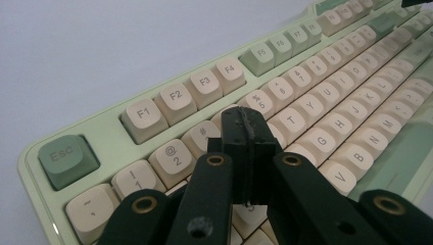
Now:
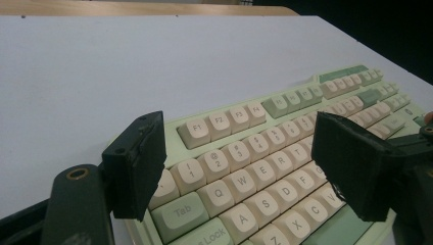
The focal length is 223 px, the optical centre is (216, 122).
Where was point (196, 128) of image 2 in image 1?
[142, 113]
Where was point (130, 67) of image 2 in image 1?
[66, 36]
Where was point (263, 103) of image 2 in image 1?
[241, 57]
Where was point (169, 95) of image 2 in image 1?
[121, 65]
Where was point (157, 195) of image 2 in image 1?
[84, 229]
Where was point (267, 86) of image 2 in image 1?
[250, 30]
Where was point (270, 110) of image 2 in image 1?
[250, 66]
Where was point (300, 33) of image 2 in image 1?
out of view
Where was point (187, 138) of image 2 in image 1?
[133, 129]
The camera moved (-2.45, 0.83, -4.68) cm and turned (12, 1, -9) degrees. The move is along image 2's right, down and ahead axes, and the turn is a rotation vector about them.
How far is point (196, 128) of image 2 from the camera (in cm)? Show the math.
Same point in image 1: (142, 113)
Lens distortion: small
Corrected for the turn = (142, 113) rotated by (-12, -1, 9) degrees = (136, 148)
Disparity in x = 136 − 196 = -60 px
Pixels from centre = 136 − 216 = -80 px
Depth = (focal length × move right − pixels from centre × move ahead) ÷ disparity = (223 × (-2.45) − (-80) × (-4.68)) ÷ (-60) = (-546.35 − 374.4) ÷ (-60) = -920.75 ÷ (-60) = 15.3 cm
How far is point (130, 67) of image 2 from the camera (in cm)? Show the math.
Same point in image 1: (66, 36)
Lens distortion: small
Corrected for the turn = (66, 36) rotated by (-12, -1, 9) degrees = (81, 65)
Disparity in x = 81 − 130 = -49 px
Pixels from centre = 81 − 216 = -135 px
Depth = (focal length × move right − pixels from centre × move ahead) ÷ disparity = (223 × (-2.45) − (-135) × (-4.68)) ÷ (-49) = (-546.35 − 631.8) ÷ (-49) = -1178.15 ÷ (-49) = 24.0 cm
